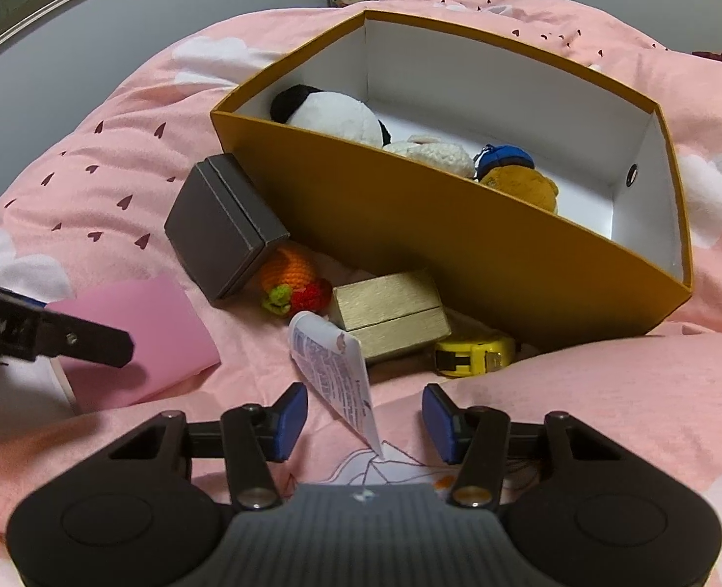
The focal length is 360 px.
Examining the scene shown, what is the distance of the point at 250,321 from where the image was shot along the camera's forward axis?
252 mm

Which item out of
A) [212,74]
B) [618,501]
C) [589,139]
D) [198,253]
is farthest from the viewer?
[212,74]

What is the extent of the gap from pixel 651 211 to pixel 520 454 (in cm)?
23.0

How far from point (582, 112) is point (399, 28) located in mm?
191

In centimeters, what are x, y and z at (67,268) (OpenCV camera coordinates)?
(-19.4, -1.8, 18.6)

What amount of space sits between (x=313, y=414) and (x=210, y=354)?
80 millimetres

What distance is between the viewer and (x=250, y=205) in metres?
0.21

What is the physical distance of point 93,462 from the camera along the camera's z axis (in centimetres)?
5.5

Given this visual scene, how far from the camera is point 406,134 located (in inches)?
13.62

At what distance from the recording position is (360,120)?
10.15 inches

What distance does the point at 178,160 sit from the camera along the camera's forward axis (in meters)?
0.27

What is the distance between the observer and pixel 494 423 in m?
0.09

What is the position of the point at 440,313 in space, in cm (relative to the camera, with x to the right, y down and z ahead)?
(4.5, 1.1, 20.6)

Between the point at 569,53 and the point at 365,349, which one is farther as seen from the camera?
the point at 569,53

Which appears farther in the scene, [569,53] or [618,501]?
[569,53]

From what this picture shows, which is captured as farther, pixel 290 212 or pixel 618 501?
pixel 290 212

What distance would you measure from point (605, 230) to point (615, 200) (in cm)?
4.3

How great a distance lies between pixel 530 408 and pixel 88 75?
135.9 cm

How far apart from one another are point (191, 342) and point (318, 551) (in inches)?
7.99

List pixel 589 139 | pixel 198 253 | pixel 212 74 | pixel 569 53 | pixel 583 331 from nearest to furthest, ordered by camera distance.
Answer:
pixel 583 331, pixel 198 253, pixel 589 139, pixel 212 74, pixel 569 53

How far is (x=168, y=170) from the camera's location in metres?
0.27

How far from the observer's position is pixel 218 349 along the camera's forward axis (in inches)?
9.13

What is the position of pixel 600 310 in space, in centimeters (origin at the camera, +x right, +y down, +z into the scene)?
(13.3, 0.8, 17.3)
